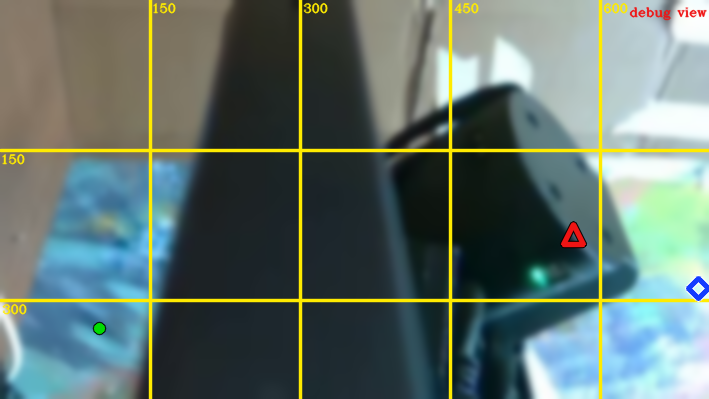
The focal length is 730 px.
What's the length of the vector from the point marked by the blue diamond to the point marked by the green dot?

~96.2 centimetres

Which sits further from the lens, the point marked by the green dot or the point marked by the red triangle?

the point marked by the green dot

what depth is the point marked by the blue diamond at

~125.1 centimetres

